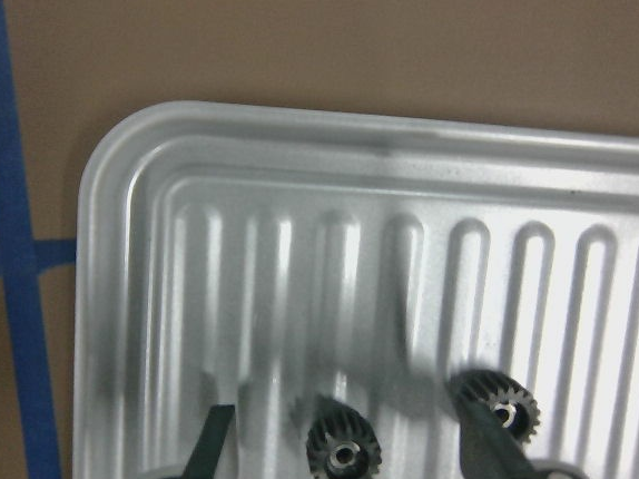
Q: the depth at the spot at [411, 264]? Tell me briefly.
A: The scene depth at the spot at [411, 264] is 15.8 cm.
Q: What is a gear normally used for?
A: It meshes with other toothed parts to pass on turning motion in a machine.
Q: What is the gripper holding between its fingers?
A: Nothing; no object is gripped.
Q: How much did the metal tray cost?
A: Can't tell from the photo.
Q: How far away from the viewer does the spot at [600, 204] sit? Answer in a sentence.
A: The picture puts the spot at [600, 204] at a depth of 16.2 cm.
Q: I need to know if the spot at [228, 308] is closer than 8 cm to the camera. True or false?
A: False.
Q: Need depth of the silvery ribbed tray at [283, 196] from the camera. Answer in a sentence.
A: The camera's distance to the silvery ribbed tray at [283, 196] comes out to 15.2 cm.
